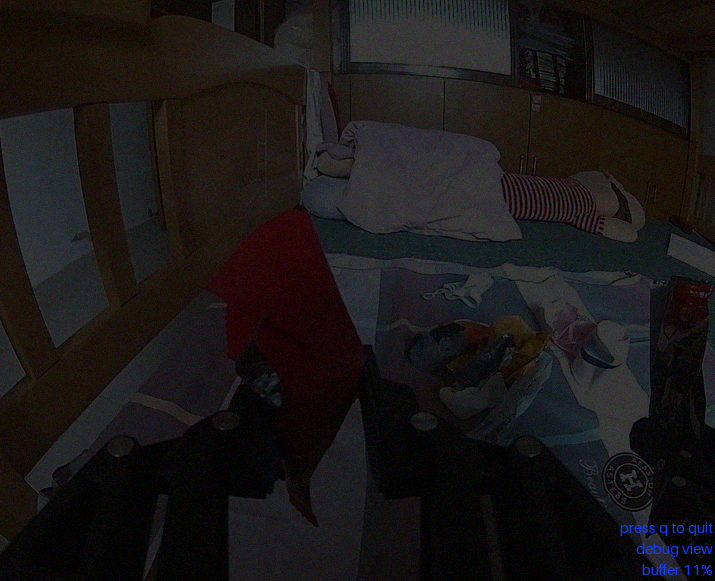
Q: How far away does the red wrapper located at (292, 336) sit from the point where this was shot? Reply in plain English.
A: The camera is separated from the red wrapper located at (292, 336) by 3.6 in.
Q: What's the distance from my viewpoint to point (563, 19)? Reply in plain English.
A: Along the camera's viewing axis, point (563, 19) is 44.2 in out.
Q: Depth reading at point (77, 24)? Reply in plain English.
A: Along the camera's viewing axis, point (77, 24) is 6.5 in out.
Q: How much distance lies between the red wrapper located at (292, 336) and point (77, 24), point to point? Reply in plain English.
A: The distance separating the red wrapper located at (292, 336) and point (77, 24) is roughly 13.8 in.
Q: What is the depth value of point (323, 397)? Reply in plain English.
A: In this image, the depth of point (323, 397) is roughly 3.8 in.
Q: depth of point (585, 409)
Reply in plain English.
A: Point (585, 409) lies at roughly 13.3 in from the camera.
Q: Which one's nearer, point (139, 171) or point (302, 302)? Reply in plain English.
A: Checking point (139, 171) against point (302, 302), the one with less depth is point (302, 302).
